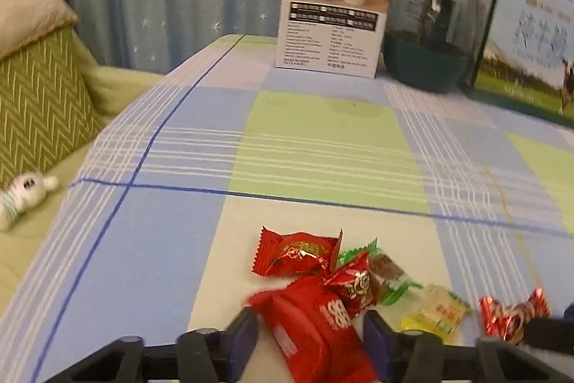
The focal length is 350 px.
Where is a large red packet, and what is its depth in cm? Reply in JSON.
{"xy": [319, 342], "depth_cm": 13.8}
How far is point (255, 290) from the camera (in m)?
0.19
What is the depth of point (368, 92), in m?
0.39
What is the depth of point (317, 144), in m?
0.29
